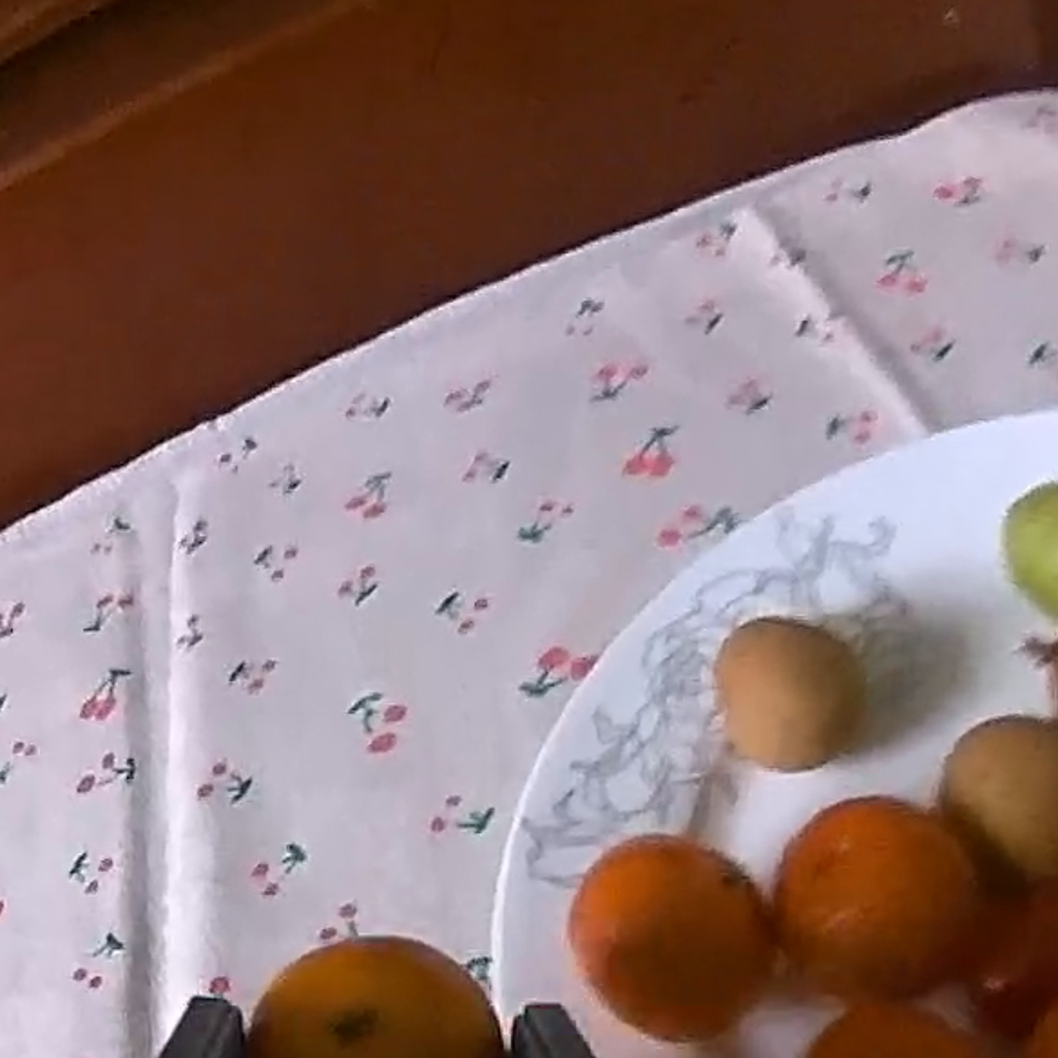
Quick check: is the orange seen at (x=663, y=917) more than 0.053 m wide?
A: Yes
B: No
B
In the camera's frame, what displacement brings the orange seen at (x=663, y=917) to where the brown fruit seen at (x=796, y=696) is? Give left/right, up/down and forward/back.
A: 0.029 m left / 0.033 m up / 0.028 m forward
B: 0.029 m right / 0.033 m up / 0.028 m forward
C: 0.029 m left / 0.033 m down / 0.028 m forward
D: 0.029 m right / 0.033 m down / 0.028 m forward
B
